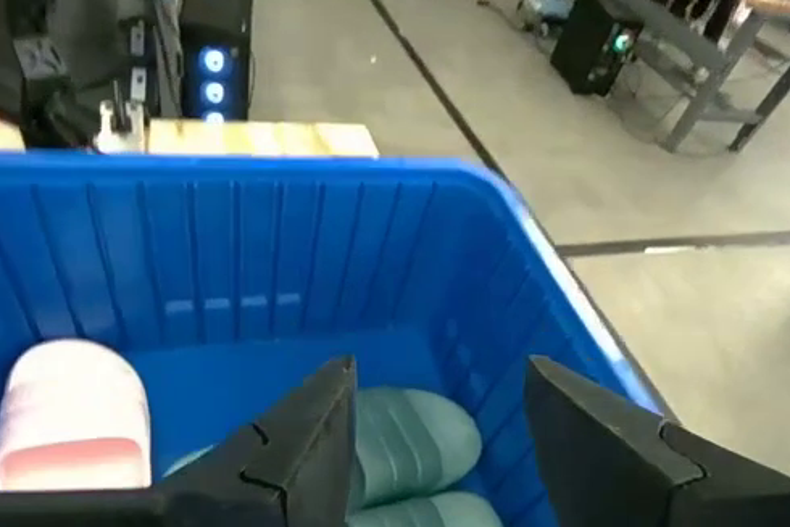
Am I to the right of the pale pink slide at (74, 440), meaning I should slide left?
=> Yes
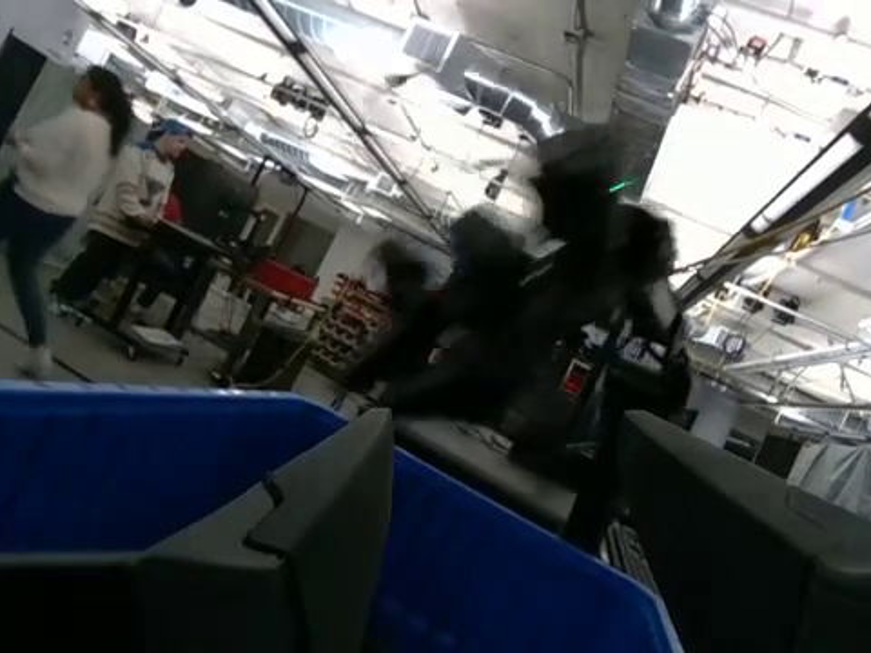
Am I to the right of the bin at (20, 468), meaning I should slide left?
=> Yes
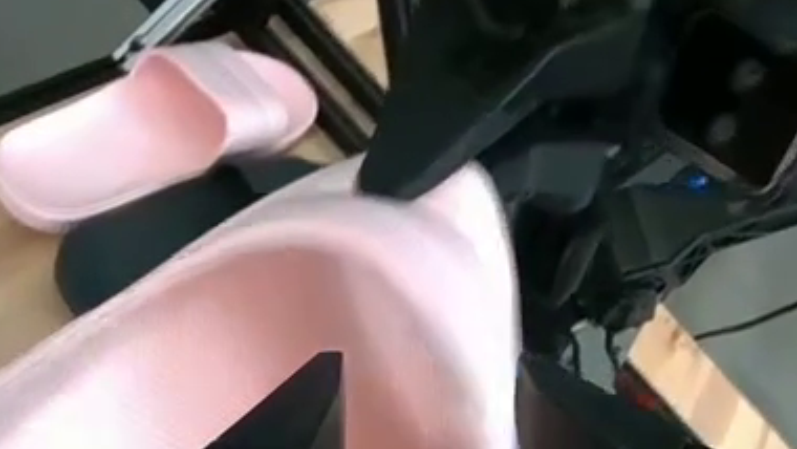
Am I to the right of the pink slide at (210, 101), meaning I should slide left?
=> Yes
